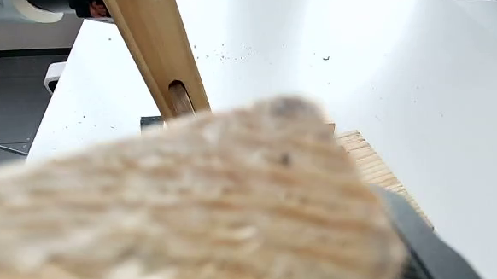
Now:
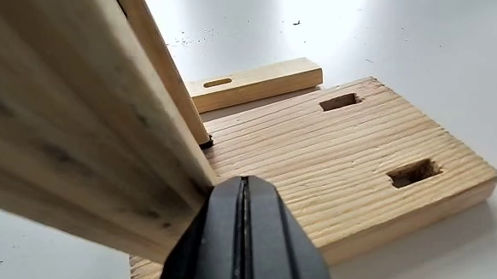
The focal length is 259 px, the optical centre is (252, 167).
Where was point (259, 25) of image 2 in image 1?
[292, 51]
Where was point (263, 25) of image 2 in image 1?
[296, 52]
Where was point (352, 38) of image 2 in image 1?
[370, 88]
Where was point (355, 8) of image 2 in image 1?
[383, 51]
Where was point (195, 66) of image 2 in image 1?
[230, 88]
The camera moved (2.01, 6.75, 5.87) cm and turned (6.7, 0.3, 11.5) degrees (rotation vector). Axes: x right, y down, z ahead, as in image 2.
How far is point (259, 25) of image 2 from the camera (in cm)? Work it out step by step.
In image 1: (292, 51)
Lens distortion: small
Corrected for the turn = (292, 51) rotated by (-6.7, -0.3, -11.5) degrees = (269, 80)
Parallax in y = 80 - 25 = 55 px
Pixels from centre = 80 - 167 = -87 px
Depth = (focal length × move down - pixels from centre × move ahead) / parallax = (259 × 6.75 - (-87) × 5.87) / 55 = (1748.25 - (-510.69)) / 55 = 2258.94 / 55 = 41.1 cm
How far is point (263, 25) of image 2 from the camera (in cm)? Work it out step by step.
In image 1: (296, 52)
Lens distortion: small
Corrected for the turn = (296, 52) rotated by (-6.7, -0.3, -11.5) degrees = (273, 81)
Parallax in y = 81 - 25 = 56 px
Pixels from centre = 81 - 167 = -86 px
Depth = (focal length × move down - pixels from centre × move ahead) / parallax = (259 × 6.75 - (-86) × 5.87) / 56 = (1748.25 - (-504.82)) / 56 = 2253.07 / 56 = 40.2 cm
